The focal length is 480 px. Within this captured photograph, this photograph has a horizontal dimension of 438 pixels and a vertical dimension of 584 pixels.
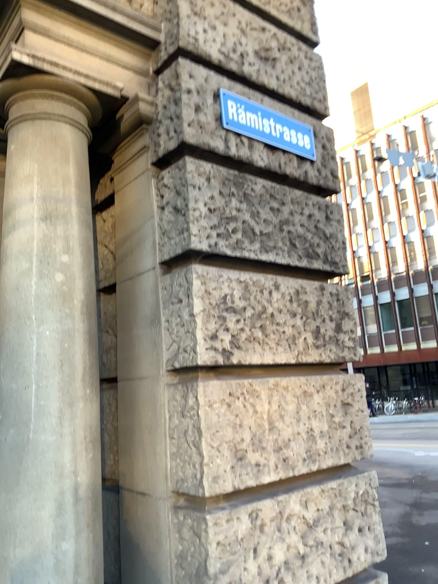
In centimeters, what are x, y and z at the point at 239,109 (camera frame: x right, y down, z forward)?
(11, -90, 247)

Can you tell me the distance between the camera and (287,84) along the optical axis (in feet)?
9.21

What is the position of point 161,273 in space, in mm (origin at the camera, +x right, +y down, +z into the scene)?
(-262, -56, 2260)

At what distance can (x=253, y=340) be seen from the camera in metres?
2.23

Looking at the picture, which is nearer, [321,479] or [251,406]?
[251,406]

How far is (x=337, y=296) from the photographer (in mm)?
2695

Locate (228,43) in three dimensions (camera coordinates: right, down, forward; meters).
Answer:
(0.05, -1.28, 2.56)

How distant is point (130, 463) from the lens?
232cm

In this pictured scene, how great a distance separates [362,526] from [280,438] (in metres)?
0.72

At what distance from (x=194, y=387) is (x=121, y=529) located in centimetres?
96

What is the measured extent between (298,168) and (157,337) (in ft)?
4.10

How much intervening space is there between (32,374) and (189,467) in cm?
73

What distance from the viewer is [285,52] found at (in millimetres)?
2852

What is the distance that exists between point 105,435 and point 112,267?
2.88 ft

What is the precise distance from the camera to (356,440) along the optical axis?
101 inches

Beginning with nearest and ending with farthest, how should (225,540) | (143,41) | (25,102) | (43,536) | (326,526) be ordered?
(43,536), (225,540), (25,102), (326,526), (143,41)

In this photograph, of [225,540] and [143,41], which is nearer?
[225,540]

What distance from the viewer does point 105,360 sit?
247cm

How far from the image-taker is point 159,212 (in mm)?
2303

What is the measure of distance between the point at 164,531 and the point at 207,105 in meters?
1.95

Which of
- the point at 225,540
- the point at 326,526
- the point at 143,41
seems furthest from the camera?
the point at 143,41

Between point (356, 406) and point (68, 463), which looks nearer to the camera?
point (68, 463)

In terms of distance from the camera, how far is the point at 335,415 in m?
2.49
